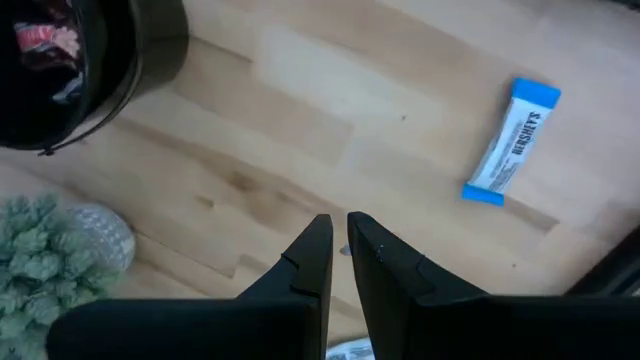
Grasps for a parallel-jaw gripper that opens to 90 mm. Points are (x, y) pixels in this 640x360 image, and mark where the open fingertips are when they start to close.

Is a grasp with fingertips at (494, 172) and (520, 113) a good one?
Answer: No

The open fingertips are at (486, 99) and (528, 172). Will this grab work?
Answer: Yes

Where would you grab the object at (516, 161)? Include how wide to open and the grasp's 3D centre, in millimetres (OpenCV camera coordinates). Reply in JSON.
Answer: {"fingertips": [[475, 134], [538, 154]], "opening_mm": 48, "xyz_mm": [141, -26, 243]}

